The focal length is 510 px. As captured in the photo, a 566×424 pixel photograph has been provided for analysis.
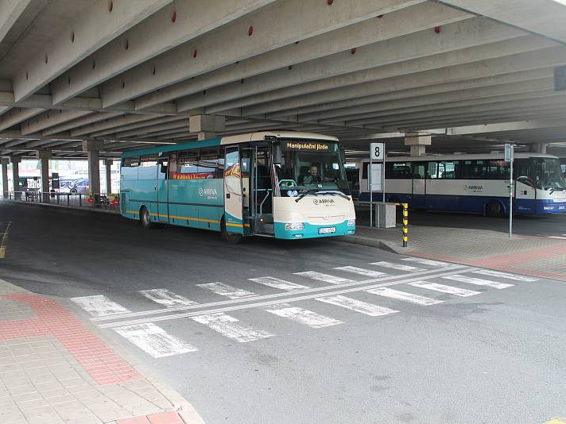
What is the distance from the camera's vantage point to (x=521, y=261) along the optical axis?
41.8 ft

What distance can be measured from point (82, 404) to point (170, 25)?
352 inches

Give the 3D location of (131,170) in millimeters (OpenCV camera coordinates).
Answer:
(-6972, -1921, 23379)

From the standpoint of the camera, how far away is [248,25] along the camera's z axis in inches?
473

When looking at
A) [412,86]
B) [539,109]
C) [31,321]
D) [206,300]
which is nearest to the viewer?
[31,321]

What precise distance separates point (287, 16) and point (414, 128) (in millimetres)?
21598

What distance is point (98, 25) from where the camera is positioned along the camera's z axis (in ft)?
35.3

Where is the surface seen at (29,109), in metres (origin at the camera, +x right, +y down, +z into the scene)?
(-12.72, -5.15, 25.32)

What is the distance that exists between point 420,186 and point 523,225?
8.57 metres

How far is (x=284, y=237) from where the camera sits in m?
14.2

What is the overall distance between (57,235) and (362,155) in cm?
5258

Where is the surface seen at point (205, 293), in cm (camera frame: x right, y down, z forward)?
(-144, 152, 947)

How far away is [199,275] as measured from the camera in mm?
11269

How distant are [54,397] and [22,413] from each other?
360 millimetres

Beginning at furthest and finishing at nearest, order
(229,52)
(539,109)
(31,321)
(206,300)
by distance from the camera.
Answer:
(539,109), (229,52), (206,300), (31,321)

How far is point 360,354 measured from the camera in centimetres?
609

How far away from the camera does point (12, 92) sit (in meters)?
19.3

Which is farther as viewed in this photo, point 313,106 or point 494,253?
point 313,106

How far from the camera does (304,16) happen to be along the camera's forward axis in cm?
1061

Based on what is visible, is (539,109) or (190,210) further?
(539,109)

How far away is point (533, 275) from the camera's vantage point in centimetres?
1115

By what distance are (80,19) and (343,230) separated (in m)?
8.78
